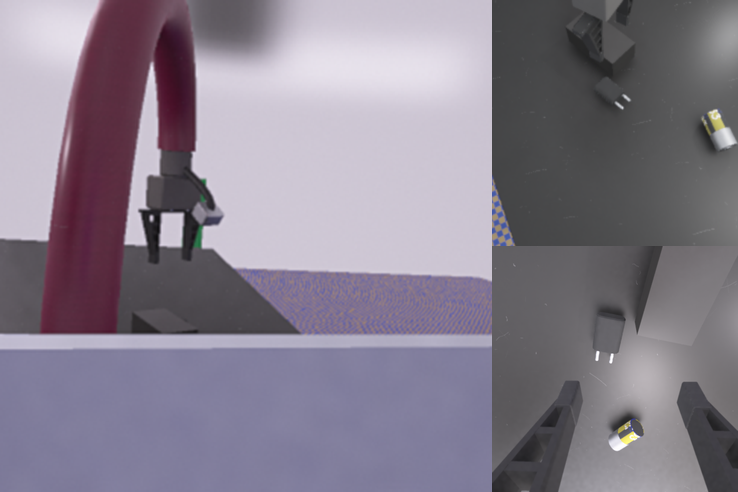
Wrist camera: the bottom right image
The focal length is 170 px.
camera depth of the point at column 733, row 461 = 7.2 cm.
the point at column 588, row 471 vs the point at column 634, row 263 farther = The point at column 588, row 471.
the battery near column 626, row 435 depth estimate = 28.4 cm.
Euclidean the battery near column 626, row 435–the plug near column 608, row 334 = 18.0 cm.
closest between the plug near column 608, row 334 and the point at column 497, row 394 = The plug near column 608, row 334.
further back: the point at column 550, row 366 or the point at column 692, row 270 = The point at column 550, row 366.
Euclidean distance the point at column 692, row 270 to the point at column 550, row 366 = 20.7 cm.
